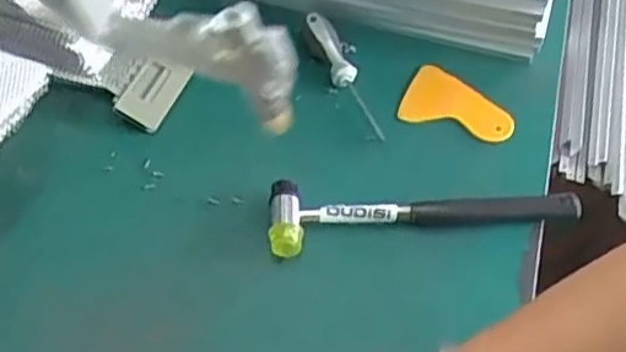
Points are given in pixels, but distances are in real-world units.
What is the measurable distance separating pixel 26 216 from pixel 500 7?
447mm

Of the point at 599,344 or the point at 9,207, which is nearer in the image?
the point at 599,344

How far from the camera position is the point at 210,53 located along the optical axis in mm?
242

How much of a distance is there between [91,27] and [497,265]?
0.44 m

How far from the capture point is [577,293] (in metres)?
0.44

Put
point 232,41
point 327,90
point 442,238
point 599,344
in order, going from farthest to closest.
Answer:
1. point 327,90
2. point 442,238
3. point 599,344
4. point 232,41

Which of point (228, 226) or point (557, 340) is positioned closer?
point (557, 340)

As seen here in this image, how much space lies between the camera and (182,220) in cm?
62.9

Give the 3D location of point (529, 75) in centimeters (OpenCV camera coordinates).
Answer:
(19.9, -9.2, 68.7)

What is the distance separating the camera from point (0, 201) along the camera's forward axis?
634 millimetres

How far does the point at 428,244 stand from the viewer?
1.975 ft

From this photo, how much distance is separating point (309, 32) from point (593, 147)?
0.36 metres

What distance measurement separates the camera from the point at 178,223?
0.63 meters

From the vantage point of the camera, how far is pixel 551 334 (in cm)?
43.5

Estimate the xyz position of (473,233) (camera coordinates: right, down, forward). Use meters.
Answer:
(0.127, 0.046, 0.593)

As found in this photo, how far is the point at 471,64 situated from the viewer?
28.18 inches

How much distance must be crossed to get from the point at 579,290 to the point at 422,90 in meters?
0.27

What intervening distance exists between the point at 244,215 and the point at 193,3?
0.755 ft

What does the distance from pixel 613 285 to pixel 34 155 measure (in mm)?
476

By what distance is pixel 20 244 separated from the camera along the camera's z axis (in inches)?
24.51

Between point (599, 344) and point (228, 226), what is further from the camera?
point (228, 226)

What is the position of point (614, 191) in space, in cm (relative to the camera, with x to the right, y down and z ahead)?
(33.2, 1.8, 82.2)

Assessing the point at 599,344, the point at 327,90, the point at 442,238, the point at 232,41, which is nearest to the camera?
the point at 232,41
